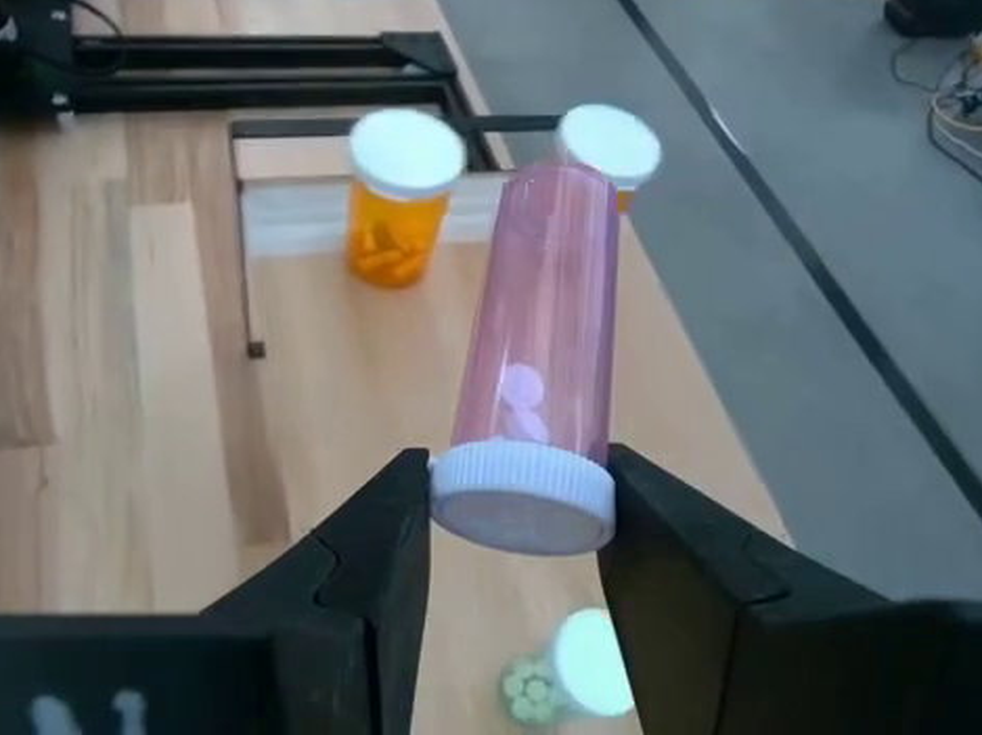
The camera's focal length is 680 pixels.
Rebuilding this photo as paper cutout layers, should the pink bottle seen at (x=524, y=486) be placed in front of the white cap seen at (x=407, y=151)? yes
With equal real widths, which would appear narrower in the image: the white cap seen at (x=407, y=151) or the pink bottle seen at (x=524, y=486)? the white cap
